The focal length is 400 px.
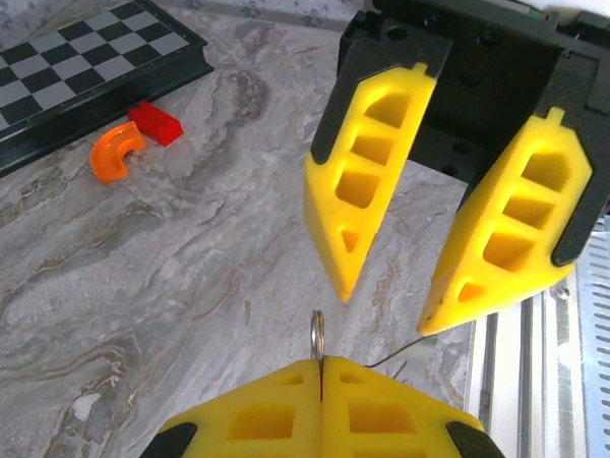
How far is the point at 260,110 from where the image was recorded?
20.41 inches

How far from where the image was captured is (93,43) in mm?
547

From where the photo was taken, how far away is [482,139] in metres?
0.144

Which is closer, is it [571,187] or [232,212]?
[571,187]

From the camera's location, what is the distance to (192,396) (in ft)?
1.055

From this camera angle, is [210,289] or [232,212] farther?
[232,212]

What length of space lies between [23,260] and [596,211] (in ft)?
1.534

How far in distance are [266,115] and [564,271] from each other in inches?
17.97

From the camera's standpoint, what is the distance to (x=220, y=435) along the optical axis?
62 mm

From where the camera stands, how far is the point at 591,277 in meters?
0.368

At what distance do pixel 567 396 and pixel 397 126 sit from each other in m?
0.313

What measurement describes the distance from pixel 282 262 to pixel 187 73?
1.067 feet

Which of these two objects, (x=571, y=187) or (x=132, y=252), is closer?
(x=571, y=187)

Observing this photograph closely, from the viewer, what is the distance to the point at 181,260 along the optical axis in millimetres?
395

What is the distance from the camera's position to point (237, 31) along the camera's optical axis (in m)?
0.630

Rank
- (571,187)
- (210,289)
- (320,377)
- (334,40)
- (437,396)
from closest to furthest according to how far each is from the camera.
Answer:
(320,377), (571,187), (437,396), (210,289), (334,40)

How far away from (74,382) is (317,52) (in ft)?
1.675

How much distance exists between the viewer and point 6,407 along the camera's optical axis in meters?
0.322

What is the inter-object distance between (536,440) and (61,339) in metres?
0.400

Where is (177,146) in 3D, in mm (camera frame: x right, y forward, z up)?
(-154, 486, 100)

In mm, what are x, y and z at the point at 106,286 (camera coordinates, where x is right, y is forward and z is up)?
(-189, 381, -55)

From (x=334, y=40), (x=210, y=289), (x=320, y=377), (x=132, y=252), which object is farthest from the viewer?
(x=334, y=40)

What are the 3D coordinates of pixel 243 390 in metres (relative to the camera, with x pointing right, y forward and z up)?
(-0.012, 0.075, -0.030)
